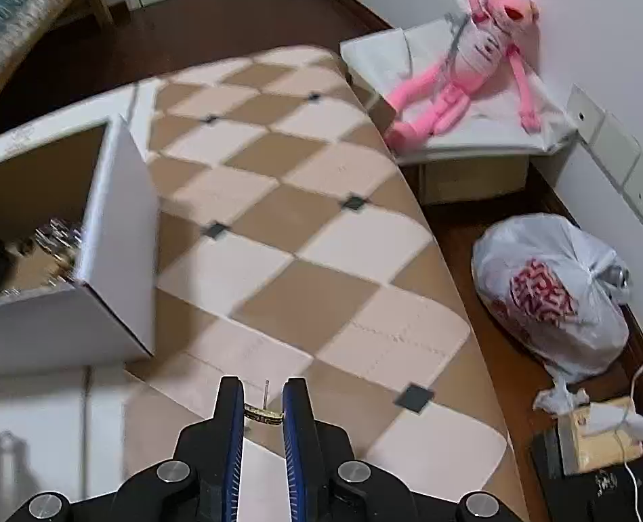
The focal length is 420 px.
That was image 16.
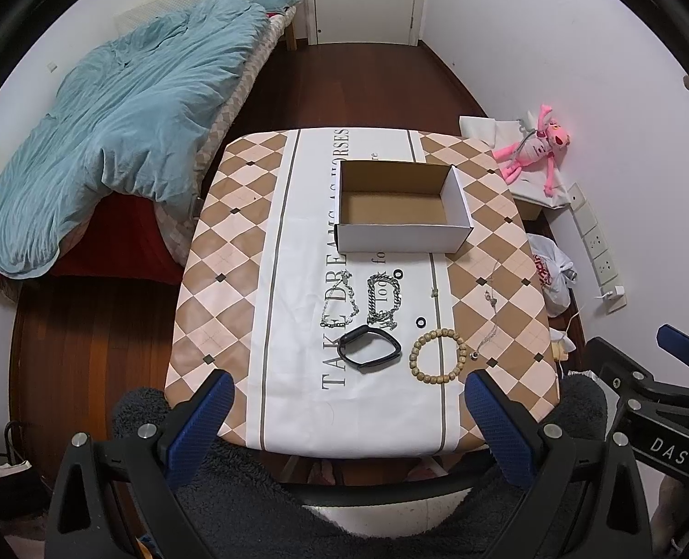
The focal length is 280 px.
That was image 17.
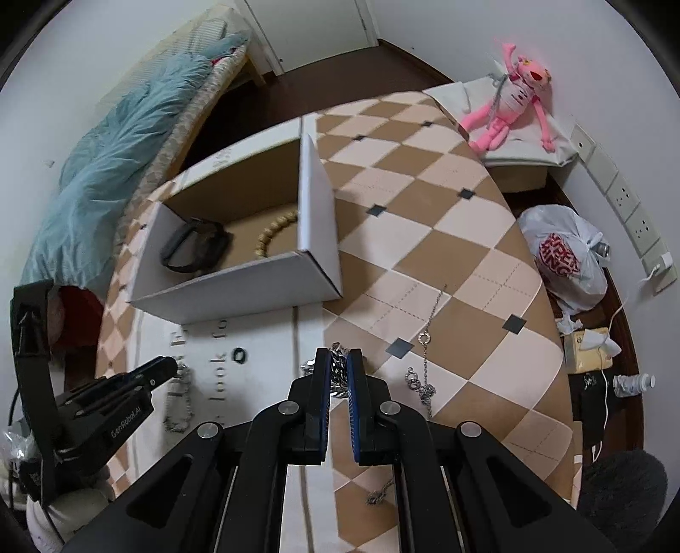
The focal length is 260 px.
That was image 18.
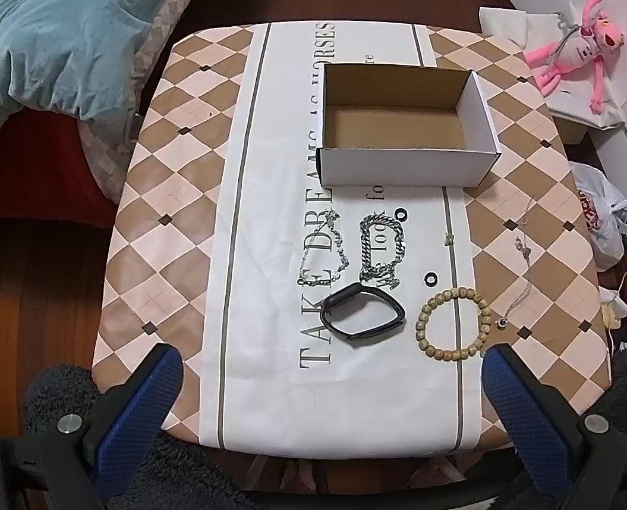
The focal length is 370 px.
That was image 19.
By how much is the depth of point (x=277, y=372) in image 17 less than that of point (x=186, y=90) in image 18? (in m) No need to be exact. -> 0.31 metres.
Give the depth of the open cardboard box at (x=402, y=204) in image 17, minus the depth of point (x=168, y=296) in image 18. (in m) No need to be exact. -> 0.27 metres.
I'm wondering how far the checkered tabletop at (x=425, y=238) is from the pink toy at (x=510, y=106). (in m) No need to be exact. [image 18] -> Approx. 0.67 metres.
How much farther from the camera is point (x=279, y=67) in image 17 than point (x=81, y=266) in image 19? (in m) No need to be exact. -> 0.72 metres.
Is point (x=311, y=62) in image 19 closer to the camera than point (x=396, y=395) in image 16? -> No.
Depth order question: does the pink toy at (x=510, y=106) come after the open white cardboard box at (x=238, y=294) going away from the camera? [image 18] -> Yes.
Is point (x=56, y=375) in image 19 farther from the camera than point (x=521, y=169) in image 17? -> No.
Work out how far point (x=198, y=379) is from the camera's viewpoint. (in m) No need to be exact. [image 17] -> Approx. 0.33 metres.
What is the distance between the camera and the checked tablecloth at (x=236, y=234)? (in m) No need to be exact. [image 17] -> Approx. 0.42 metres.
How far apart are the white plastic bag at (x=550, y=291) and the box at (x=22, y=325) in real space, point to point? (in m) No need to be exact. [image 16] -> Approx. 0.57 metres.
